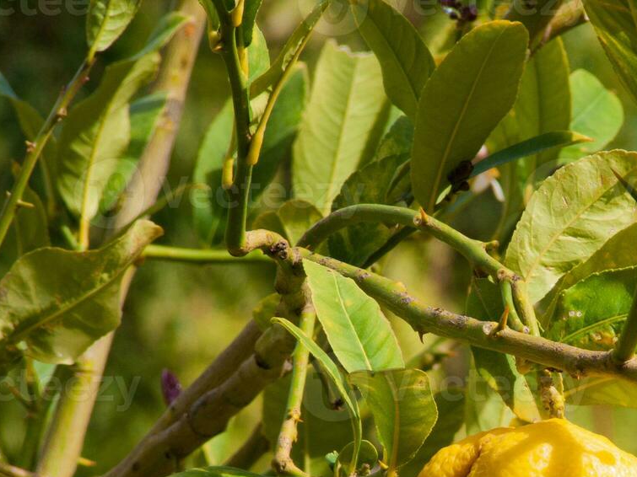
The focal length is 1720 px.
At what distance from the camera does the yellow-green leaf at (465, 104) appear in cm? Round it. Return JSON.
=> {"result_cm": 52}
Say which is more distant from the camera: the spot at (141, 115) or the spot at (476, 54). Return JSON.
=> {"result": "spot at (141, 115)"}
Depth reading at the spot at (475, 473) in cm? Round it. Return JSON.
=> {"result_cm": 49}
